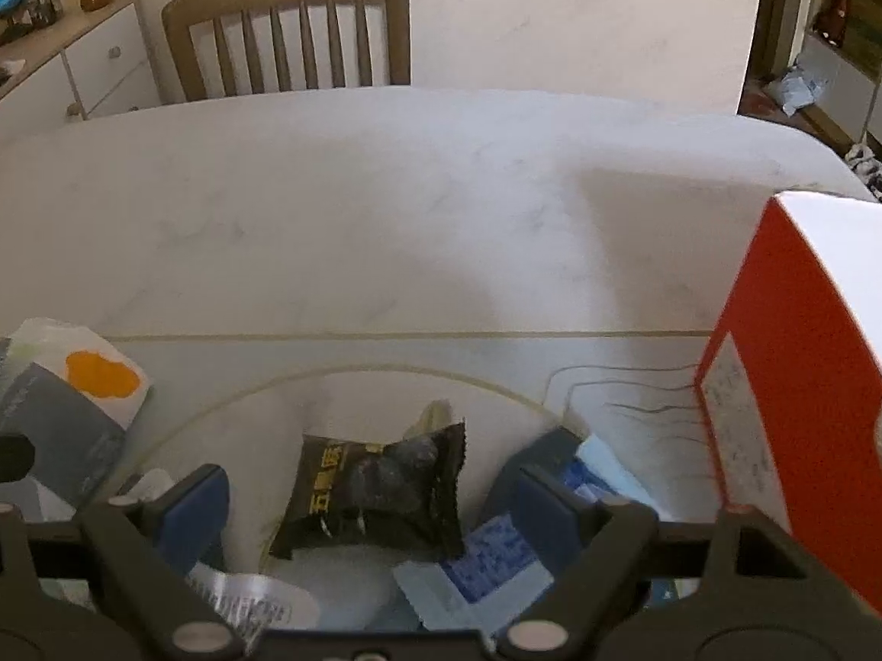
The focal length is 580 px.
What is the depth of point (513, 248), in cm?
30.0
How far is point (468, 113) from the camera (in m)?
0.406
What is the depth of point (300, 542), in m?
0.187
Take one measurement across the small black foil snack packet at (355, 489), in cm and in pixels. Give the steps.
Physical size ≈ 5.7 cm
Endpoints: (292, 489), (457, 491)
Size in pixels = √((457 - 292)² + (491 - 489)²) = 165 px
